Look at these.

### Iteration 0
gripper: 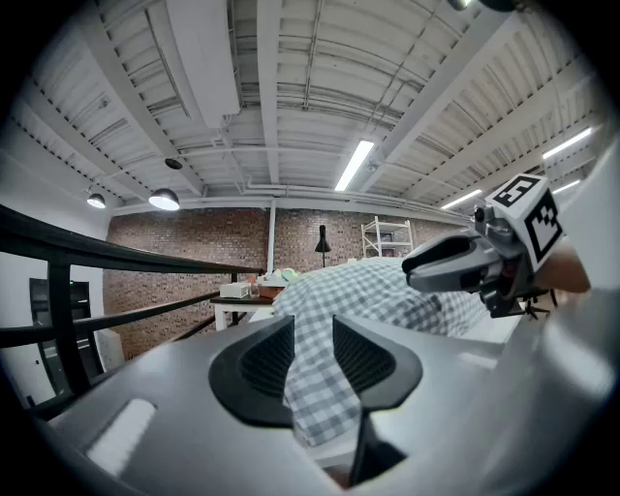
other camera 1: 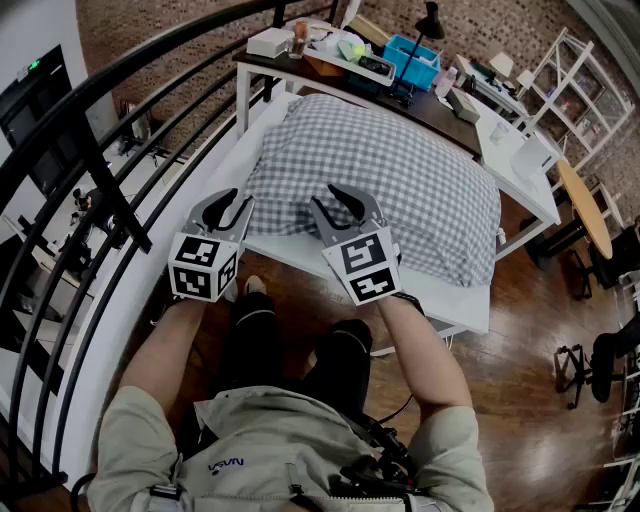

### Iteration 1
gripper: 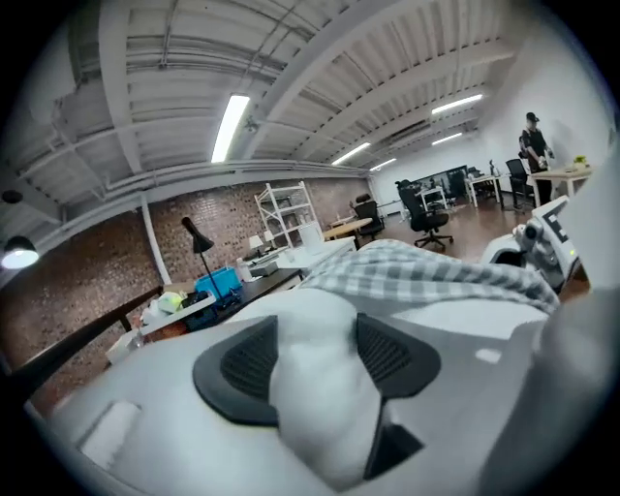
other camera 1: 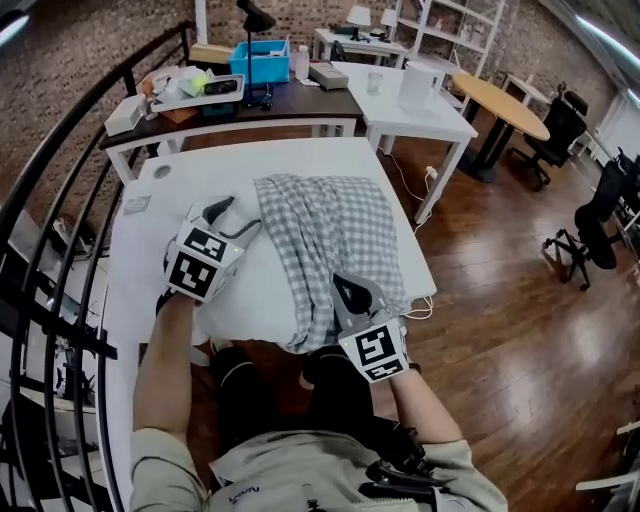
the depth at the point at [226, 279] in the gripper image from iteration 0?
9.4 ft
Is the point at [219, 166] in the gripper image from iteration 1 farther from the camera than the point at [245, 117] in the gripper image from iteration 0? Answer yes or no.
yes
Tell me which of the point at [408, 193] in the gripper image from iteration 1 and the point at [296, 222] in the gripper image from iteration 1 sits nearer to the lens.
the point at [408, 193] in the gripper image from iteration 1
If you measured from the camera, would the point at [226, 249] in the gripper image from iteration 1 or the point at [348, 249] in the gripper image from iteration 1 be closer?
the point at [348, 249] in the gripper image from iteration 1
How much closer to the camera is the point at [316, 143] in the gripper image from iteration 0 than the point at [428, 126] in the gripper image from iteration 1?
2.7 ft
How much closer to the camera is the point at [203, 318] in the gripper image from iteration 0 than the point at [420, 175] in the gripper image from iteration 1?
5.2 ft
